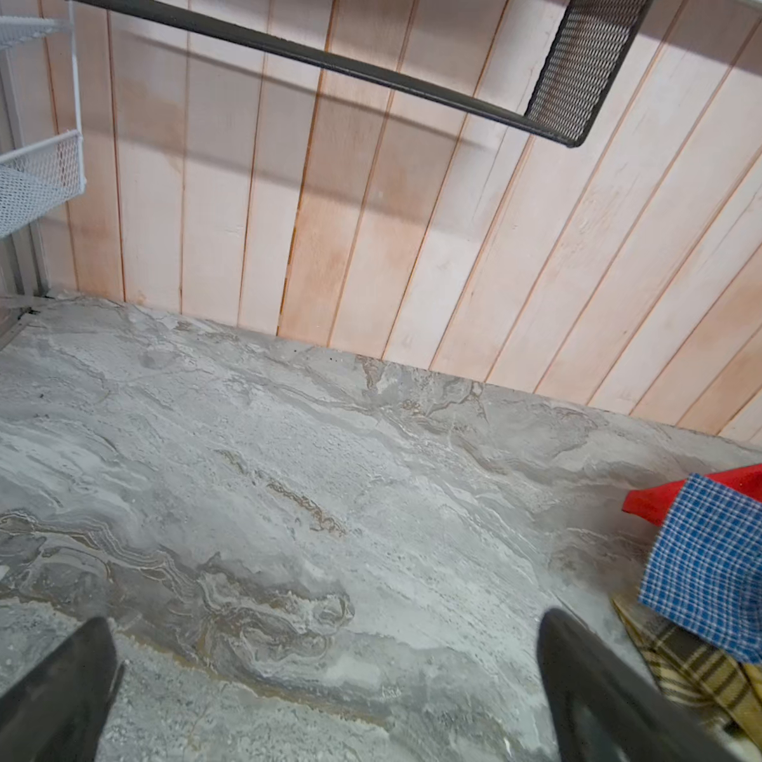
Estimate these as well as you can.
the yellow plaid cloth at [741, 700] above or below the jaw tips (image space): below
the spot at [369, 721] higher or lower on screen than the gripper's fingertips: lower
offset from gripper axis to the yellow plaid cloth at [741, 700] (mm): 268 to the right, 201 down
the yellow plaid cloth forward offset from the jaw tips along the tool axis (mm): 96
